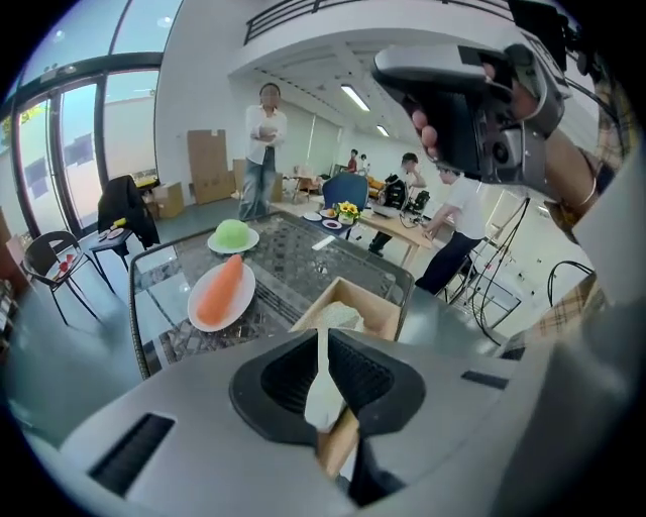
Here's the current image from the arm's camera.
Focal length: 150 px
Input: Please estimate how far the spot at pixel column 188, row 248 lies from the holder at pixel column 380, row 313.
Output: 50.7 cm
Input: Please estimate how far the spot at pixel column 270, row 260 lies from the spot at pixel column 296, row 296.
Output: 14.0 cm
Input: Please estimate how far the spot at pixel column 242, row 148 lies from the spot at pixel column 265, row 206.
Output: 198.3 cm
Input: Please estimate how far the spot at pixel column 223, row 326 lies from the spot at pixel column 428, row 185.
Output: 648.2 cm
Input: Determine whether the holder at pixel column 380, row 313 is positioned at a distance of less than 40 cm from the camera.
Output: yes
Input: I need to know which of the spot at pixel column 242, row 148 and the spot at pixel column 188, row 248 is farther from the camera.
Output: the spot at pixel column 242, row 148
